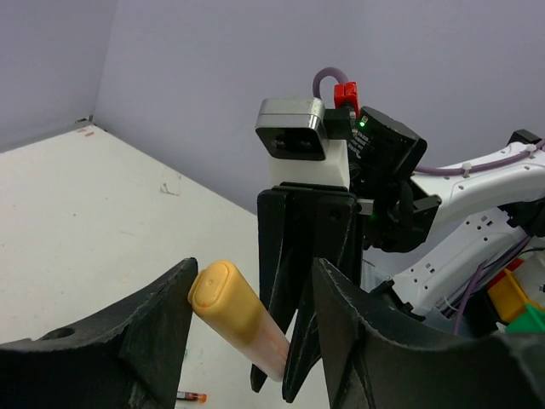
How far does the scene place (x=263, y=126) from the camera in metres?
0.203

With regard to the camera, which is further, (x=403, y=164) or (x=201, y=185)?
(x=201, y=185)

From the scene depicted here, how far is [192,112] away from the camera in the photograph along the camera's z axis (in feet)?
2.623

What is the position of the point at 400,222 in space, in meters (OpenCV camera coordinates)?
(0.118, 0.015, 0.317)

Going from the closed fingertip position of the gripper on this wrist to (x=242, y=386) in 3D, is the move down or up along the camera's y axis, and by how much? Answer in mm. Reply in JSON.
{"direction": "down", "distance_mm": 224}

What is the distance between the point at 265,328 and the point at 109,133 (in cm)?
80.6

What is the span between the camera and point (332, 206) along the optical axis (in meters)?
0.207

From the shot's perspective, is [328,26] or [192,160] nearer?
[328,26]

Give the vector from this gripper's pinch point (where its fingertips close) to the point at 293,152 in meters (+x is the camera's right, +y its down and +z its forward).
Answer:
(0.019, -0.061, 0.076)

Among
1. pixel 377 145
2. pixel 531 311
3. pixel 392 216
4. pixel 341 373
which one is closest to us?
pixel 341 373

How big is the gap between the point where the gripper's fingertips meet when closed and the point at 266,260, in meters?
0.073

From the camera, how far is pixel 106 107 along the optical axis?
0.844m

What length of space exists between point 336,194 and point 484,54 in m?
0.608

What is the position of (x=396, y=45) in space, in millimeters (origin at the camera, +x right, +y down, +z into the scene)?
(234, -318, 649)

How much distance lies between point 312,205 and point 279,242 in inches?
1.29

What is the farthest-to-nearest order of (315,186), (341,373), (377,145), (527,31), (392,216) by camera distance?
(527,31) → (392,216) → (377,145) → (315,186) → (341,373)

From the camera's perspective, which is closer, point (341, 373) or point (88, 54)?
point (341, 373)

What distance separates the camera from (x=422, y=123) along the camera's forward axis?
69.9 centimetres

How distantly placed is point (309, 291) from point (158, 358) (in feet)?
0.411

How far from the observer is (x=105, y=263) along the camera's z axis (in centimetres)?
51.2

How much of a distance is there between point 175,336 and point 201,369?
39.6cm

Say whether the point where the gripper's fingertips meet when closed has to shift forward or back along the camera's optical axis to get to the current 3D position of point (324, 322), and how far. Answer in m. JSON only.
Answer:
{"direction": "back", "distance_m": 0.033}

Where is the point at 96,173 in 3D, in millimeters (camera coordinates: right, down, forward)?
(-368, -68, 669)

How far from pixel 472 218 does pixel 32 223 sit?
67.0 cm

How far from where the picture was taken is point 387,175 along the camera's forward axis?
279mm

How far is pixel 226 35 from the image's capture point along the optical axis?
711 mm

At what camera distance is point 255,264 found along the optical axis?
0.673m
